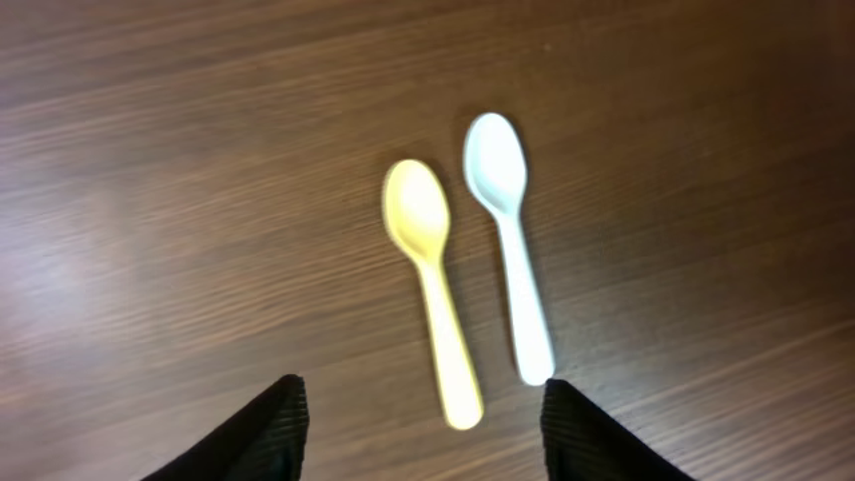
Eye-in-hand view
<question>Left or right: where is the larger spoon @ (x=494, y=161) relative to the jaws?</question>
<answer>right</answer>
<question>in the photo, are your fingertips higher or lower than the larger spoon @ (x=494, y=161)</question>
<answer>lower</answer>
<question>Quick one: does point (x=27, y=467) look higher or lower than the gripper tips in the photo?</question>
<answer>lower</answer>
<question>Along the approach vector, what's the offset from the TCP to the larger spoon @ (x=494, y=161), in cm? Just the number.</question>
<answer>15.9</answer>
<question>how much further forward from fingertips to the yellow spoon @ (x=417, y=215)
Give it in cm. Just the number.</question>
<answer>14.5</answer>
